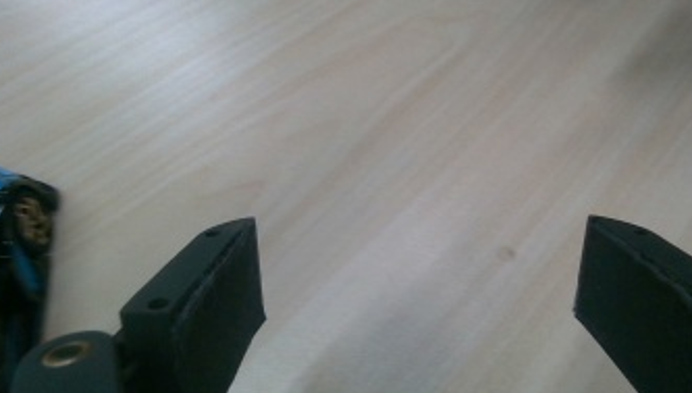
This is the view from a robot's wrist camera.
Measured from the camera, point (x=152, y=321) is 6.2 centimetres away.
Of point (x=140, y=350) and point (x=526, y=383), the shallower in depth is point (x=140, y=350).
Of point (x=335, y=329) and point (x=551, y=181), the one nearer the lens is point (x=335, y=329).
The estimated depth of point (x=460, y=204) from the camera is 16.6 centimetres.
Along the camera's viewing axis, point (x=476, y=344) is 13.7 centimetres out.
